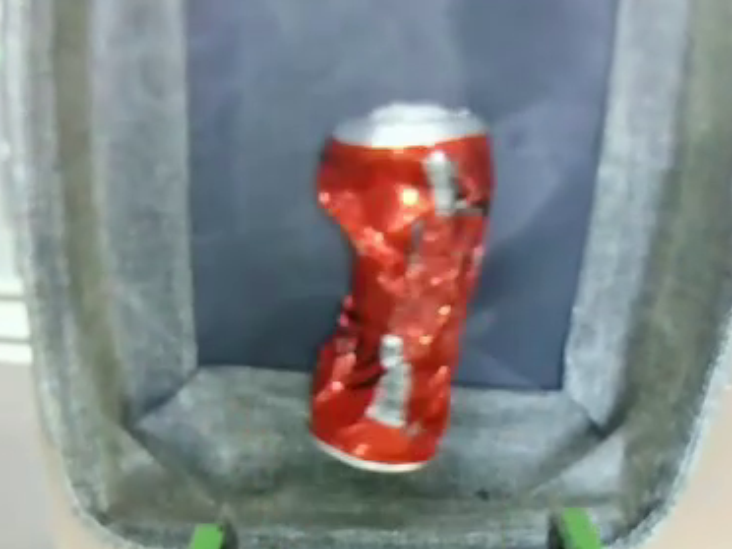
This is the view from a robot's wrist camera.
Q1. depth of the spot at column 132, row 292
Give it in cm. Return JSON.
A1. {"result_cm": 27.5}

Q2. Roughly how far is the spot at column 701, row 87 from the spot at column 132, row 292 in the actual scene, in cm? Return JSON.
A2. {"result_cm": 22.9}

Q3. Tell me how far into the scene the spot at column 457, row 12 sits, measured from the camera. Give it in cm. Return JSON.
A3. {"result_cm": 25.0}

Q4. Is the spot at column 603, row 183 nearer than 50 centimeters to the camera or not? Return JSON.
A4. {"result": true}

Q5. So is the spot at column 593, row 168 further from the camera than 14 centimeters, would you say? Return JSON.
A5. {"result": true}

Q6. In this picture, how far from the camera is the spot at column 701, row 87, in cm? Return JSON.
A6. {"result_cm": 23.1}

